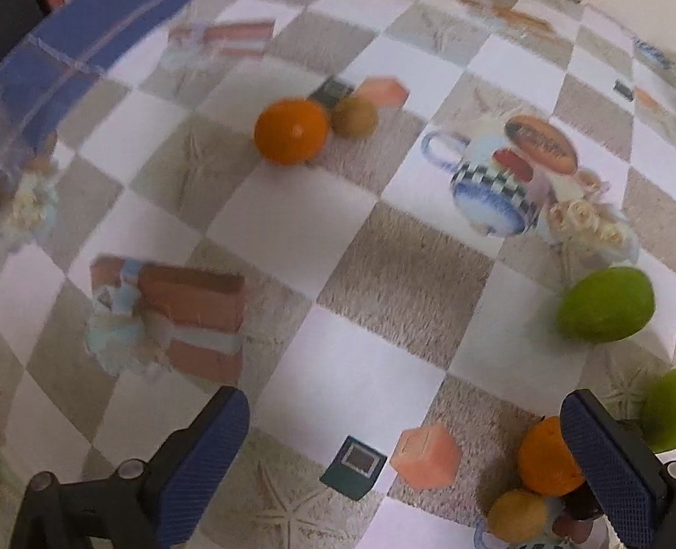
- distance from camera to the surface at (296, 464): 14.7 centimeters
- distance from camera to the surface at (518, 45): 23.3 centimeters
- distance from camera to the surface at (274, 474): 14.5 centimeters
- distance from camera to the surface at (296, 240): 18.1 centimeters
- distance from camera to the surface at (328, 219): 18.4 centimeters
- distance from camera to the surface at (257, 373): 16.0 centimeters
